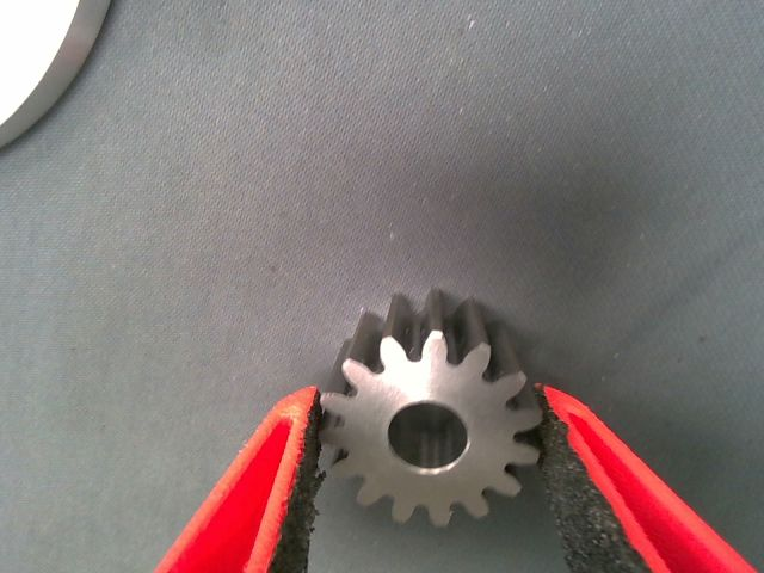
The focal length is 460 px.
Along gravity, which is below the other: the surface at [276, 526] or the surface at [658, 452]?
the surface at [658, 452]

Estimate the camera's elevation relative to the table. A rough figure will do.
10 cm

